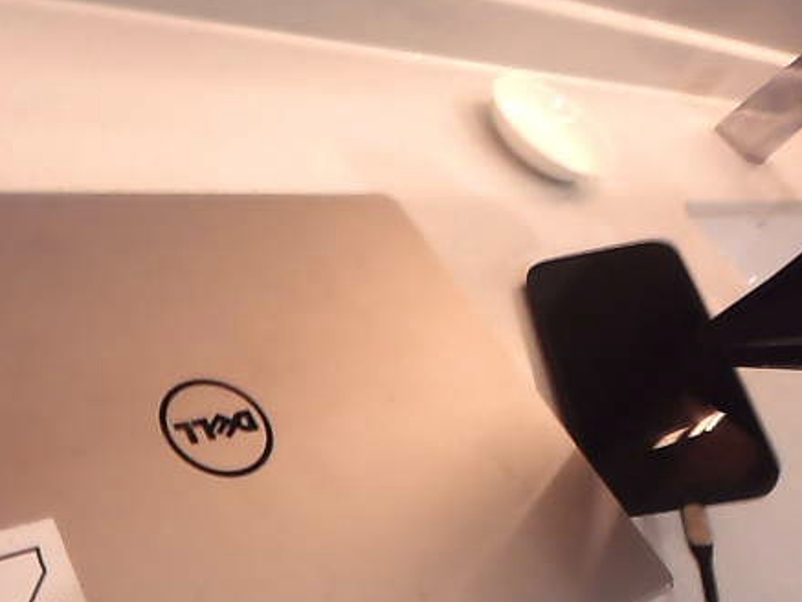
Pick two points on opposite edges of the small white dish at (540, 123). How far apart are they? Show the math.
Real span ~ 9.5 cm
Edges: (493, 92), (605, 172)
Apparent span = sqrt((605 - 493)**2 + (172 - 92)**2) = 138 px
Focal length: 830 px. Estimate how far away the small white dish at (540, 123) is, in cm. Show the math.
Depth = focal length * real span / apparent span = 830 * 9.5 / 138 = 57.1 cm
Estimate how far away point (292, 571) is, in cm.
25.9
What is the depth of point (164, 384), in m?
0.282
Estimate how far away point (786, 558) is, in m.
0.419
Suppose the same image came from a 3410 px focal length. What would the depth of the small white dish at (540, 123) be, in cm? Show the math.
Depth = focal length * real span / apparent span = 3410 * 9.5 / 138 = 234.7 cm
